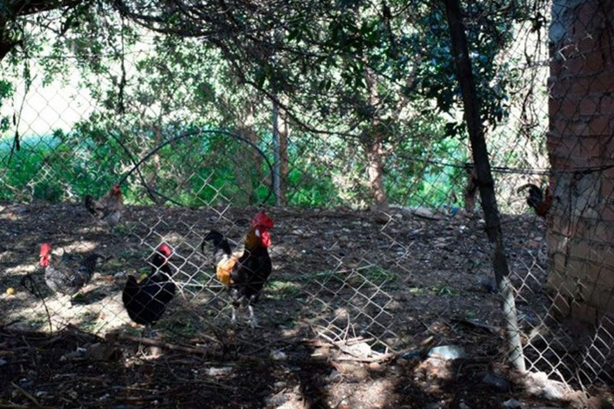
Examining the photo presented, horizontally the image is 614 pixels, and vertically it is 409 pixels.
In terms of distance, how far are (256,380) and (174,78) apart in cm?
367

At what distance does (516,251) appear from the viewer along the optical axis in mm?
5541

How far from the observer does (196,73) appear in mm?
6155

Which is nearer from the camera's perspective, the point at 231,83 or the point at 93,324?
the point at 93,324

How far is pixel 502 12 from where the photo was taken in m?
3.76

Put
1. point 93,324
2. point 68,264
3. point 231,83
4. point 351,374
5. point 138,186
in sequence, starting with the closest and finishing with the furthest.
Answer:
point 351,374, point 93,324, point 68,264, point 231,83, point 138,186

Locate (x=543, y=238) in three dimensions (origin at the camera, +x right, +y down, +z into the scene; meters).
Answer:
(1.63, 0.23, 5.54)

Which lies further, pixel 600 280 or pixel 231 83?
pixel 231 83

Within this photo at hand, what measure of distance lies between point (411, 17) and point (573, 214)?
1.37 meters

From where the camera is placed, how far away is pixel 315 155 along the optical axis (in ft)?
23.6

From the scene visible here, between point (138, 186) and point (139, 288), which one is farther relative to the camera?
point (138, 186)

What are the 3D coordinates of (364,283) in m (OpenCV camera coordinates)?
(0.34, 0.48, 4.64)

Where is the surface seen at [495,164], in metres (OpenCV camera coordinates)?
(1.64, -0.36, 6.94)

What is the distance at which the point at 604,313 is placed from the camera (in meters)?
3.63

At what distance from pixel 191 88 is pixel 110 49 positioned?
3.90 ft

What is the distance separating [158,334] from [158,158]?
3.48m

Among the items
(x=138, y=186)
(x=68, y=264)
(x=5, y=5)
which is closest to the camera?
(x=5, y=5)

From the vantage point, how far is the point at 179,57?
5.77 m

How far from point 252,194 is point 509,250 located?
7.86 ft

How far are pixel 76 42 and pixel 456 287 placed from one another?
297 centimetres

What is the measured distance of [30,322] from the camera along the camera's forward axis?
391 cm

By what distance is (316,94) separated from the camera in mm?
4623

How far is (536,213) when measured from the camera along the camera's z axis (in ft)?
19.1
